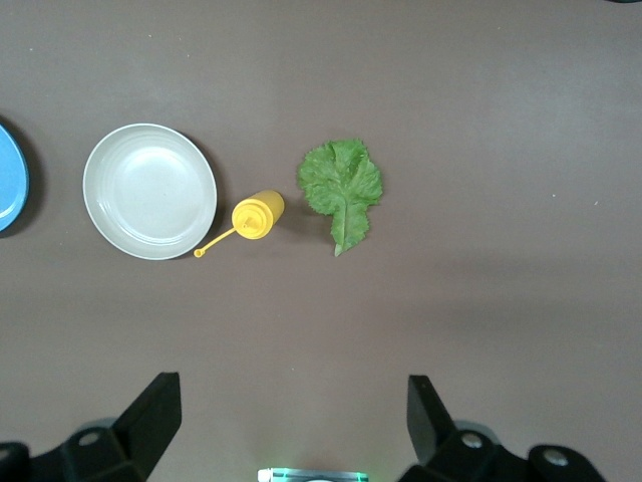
closest to lens, the surface at column 459, row 193 or the surface at column 415, row 381: surface at column 415, row 381
the surface at column 122, row 384 or the surface at column 355, row 96 farther away: surface at column 122, row 384
distance from camera to the surface at column 441, row 286 (millimeters): 602
camera range to the surface at column 594, row 351 (millimeters): 617
camera depth of the surface at column 529, row 341 (millimeters): 617
the surface at column 122, row 384–the surface at column 459, row 193 distance (millimeters): 634
